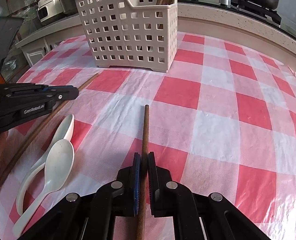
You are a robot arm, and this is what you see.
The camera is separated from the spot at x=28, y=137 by 16.0 centimetres.
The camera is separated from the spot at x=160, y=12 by 14.4 centimetres.
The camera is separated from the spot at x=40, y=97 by 11.8 centimetres.
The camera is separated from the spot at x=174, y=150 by 13.7 centimetres.
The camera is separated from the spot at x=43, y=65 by 32.9 centimetres.
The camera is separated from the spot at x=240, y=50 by 28.6 centimetres.
